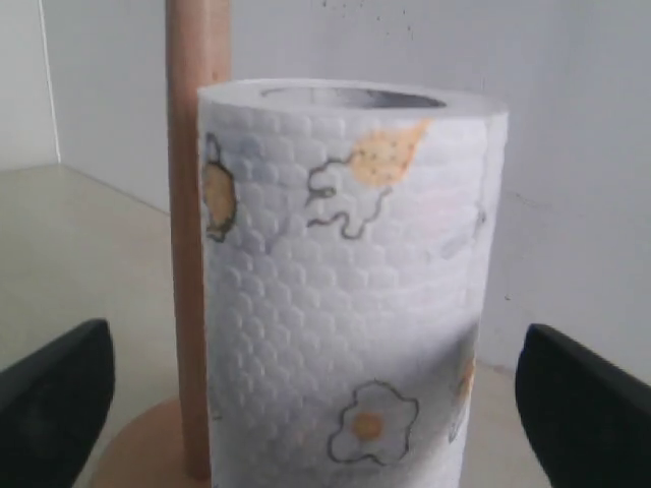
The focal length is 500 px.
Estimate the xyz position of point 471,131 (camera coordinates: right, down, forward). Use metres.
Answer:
(0.029, -0.018, 0.099)

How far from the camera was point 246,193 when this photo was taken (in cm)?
10.3

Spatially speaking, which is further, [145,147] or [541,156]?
[145,147]

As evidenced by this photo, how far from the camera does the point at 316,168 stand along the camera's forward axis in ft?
0.314

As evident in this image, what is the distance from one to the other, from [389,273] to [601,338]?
331 mm

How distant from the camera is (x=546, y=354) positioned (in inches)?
4.25

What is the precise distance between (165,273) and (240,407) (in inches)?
17.58

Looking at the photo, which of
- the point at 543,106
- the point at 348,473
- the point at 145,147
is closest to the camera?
the point at 348,473

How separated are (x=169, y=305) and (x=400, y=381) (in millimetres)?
409

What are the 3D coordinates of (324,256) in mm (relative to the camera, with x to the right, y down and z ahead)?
(0, 7, 102)

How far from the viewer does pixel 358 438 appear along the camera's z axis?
0.376 ft

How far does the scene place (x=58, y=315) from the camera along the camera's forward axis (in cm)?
45.8

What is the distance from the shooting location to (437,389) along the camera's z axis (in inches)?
4.64

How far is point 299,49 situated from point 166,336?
0.289 metres

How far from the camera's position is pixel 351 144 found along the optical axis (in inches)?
3.68

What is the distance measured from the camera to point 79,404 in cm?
10.3

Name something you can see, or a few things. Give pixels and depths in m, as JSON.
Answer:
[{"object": "roll", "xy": [345, 285], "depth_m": 0.103}]
